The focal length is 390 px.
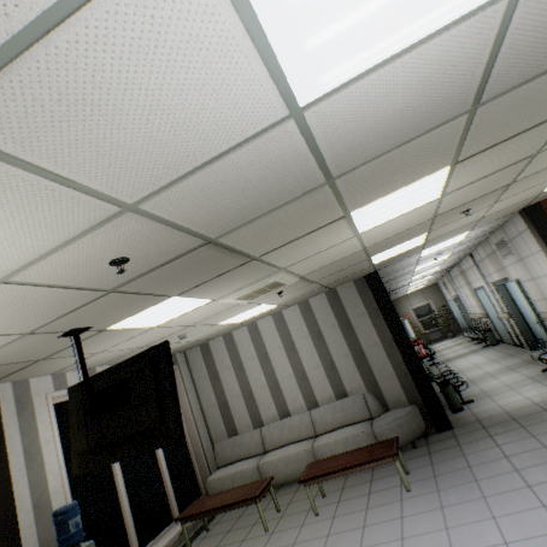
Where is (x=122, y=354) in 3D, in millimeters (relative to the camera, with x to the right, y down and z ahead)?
(-2591, 1368, 6520)

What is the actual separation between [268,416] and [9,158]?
832 centimetres

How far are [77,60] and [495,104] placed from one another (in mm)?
2575

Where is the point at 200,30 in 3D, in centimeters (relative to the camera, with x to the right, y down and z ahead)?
(-23, -77, 116)

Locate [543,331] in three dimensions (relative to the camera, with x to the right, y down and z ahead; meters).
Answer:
(6.19, 1.30, 9.42)

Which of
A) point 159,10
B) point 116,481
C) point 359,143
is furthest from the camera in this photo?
point 116,481

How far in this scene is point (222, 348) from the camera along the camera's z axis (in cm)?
931

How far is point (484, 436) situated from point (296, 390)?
353 cm

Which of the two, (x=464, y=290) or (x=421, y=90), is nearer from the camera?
(x=421, y=90)

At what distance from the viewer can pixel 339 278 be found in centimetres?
756

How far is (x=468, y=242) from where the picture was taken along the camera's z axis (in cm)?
997

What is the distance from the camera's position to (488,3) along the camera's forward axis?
62.9 inches

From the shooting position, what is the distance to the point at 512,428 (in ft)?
21.9

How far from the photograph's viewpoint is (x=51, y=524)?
16.5ft

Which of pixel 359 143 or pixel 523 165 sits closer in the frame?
pixel 359 143

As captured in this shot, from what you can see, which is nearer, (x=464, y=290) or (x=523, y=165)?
(x=523, y=165)

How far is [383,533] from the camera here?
4.93 m

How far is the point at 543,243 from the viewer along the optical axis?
299 inches

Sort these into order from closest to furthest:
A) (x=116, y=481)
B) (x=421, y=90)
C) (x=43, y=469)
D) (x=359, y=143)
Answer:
1. (x=421, y=90)
2. (x=359, y=143)
3. (x=43, y=469)
4. (x=116, y=481)

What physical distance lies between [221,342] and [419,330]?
18.8 metres

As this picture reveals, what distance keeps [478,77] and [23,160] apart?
7.61 ft

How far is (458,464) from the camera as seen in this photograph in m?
6.08

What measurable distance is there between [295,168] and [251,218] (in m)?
0.64
